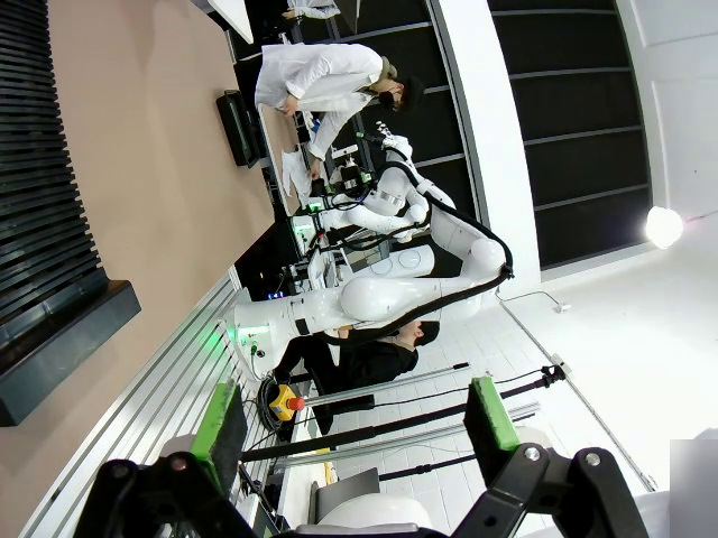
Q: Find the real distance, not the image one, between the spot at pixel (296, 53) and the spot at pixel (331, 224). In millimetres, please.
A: 924 mm
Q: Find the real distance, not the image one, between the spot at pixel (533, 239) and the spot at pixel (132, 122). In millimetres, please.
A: 5227 mm
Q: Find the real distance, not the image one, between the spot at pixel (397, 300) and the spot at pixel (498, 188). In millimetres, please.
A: 4272 mm
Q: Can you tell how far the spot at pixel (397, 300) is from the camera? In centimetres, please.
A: 98 cm
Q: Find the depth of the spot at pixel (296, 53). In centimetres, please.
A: 176 cm
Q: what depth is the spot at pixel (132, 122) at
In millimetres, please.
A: 434 mm
